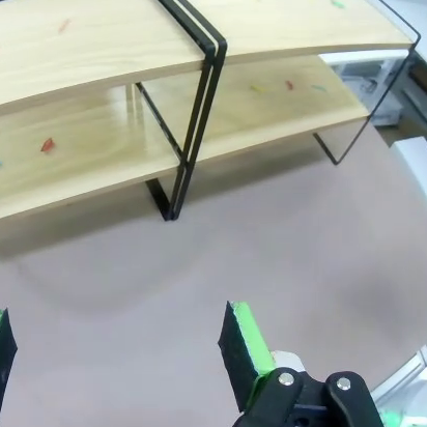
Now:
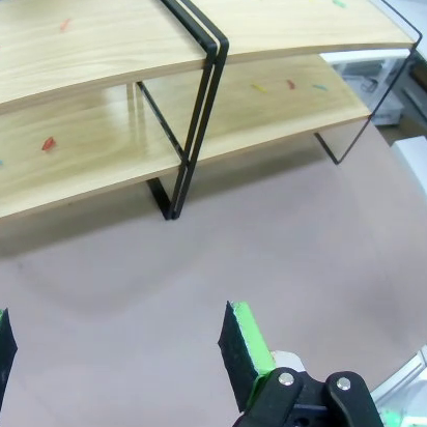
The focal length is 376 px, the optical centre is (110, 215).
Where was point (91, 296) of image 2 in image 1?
[91, 297]
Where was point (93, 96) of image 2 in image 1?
[93, 97]
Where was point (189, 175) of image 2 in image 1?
[187, 176]
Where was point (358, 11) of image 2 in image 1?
[356, 12]
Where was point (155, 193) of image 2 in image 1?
[155, 194]
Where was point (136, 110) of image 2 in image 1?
[135, 111]
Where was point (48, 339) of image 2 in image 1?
[47, 340]
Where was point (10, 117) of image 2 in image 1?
[10, 118]
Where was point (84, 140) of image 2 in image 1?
[83, 141]
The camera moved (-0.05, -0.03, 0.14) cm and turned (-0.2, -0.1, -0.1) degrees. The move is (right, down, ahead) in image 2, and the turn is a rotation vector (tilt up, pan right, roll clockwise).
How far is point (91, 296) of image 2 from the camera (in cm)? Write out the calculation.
Same point in image 1: (91, 297)
Lens distortion: small
Corrected for the turn = (91, 297) rotated by (0.2, 0.1, 0.1) degrees = (92, 296)
Parallax in x = 92 − 91 = 1 px, too small to triangulate
Depth by eye ≈ 57.8 cm
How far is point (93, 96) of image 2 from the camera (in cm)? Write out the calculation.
Same point in image 1: (93, 97)
Lens distortion: small
Corrected for the turn = (93, 97) rotated by (0.2, 0.1, 0.1) degrees = (94, 96)
Parallax in x = 94 − 93 = 1 px, too small to triangulate
Depth by eye ≈ 56.4 cm
